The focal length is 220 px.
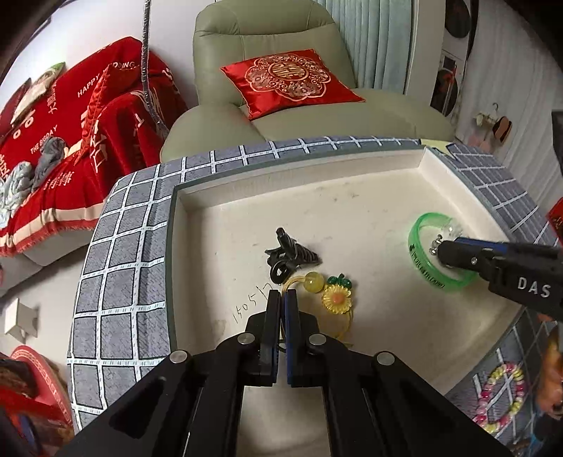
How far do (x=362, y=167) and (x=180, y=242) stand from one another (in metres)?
0.190

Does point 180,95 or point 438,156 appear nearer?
point 438,156

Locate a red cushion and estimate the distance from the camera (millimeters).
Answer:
(289, 77), 588 millimeters

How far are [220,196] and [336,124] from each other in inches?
18.33

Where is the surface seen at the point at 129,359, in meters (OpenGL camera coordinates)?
(-0.111, -0.086, -0.109)

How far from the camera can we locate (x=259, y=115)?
0.589m

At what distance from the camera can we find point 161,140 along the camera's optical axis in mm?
537

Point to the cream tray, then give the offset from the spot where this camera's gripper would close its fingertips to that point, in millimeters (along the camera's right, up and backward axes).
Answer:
[352, 197], offset (65, 75, -65)

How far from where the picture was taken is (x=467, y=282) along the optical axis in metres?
0.127

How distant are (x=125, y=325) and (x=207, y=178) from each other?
14.1 cm

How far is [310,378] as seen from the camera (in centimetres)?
6.5

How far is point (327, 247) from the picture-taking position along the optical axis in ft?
0.532

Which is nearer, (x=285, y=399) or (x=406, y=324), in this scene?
(x=285, y=399)

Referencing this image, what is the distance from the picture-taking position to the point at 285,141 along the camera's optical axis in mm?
268

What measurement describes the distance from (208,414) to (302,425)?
0.081 m

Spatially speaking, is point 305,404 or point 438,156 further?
point 438,156

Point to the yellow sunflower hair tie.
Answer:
[336,299]

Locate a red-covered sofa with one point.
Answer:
[53,123]

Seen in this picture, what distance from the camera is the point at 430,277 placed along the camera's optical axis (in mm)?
137

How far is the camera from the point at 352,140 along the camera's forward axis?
0.275 meters

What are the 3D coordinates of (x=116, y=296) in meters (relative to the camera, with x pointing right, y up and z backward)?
(-0.139, -0.047, -0.137)
